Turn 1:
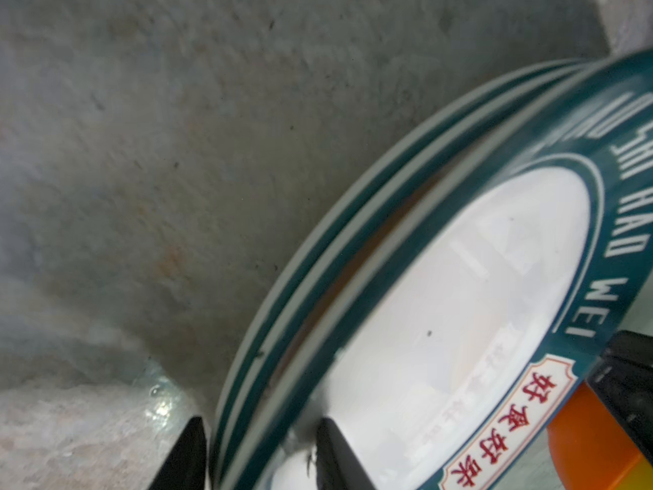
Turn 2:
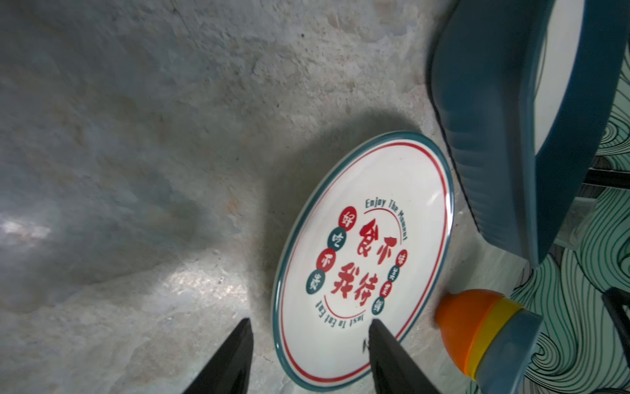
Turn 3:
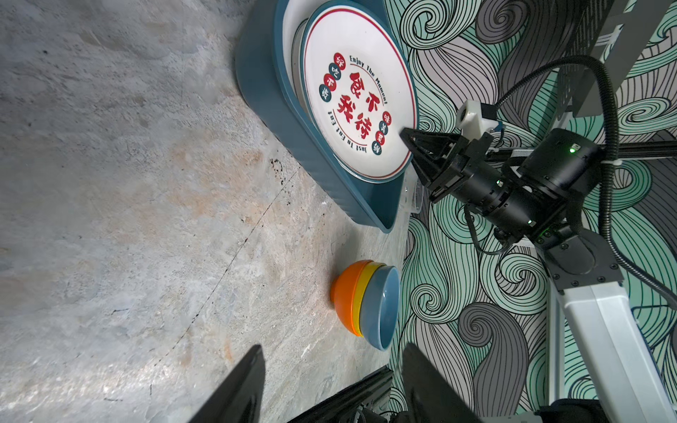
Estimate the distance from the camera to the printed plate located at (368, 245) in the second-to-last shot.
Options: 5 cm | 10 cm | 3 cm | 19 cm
19 cm
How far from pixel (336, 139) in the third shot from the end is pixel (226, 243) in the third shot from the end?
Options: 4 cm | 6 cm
4 cm
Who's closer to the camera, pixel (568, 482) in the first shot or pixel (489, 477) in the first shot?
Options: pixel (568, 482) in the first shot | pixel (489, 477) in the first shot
pixel (489, 477) in the first shot
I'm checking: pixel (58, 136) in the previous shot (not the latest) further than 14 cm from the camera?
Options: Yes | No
No
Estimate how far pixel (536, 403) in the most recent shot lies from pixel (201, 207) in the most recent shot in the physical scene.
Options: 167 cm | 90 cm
90 cm
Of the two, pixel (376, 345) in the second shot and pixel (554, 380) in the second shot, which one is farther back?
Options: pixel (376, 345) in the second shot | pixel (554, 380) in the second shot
pixel (554, 380) in the second shot
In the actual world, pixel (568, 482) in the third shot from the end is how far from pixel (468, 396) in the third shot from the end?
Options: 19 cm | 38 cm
19 cm
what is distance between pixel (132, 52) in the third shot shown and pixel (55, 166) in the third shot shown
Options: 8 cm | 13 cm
8 cm
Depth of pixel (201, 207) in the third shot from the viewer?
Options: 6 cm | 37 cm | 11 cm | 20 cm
20 cm
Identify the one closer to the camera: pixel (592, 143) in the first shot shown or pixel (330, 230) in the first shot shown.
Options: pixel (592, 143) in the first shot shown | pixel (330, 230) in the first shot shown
pixel (330, 230) in the first shot shown
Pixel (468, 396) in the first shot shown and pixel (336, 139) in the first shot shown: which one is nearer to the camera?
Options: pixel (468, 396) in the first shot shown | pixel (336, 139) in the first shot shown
pixel (336, 139) in the first shot shown
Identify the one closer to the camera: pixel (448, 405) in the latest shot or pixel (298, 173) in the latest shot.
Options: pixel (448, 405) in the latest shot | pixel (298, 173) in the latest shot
pixel (448, 405) in the latest shot
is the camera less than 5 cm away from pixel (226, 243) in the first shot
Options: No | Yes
No
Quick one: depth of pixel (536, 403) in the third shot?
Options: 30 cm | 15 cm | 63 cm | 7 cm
63 cm
